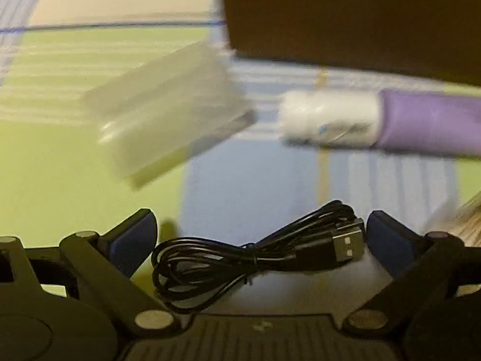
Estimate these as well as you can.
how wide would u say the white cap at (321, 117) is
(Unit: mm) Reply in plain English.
The breadth of the white cap at (321, 117) is about 26 mm.

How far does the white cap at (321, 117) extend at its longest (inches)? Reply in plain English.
Physically, the white cap at (321, 117) is about 1.9 in in length.

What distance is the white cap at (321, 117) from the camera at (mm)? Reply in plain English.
The range from the camera to the white cap at (321, 117) is 167 mm.

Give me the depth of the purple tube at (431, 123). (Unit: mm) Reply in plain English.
Relative to the camera, the purple tube at (431, 123) sits at a depth of 165 mm.

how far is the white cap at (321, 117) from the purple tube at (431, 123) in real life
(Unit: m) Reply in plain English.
The purple tube at (431, 123) and the white cap at (321, 117) sit about 0.055 m from each other.

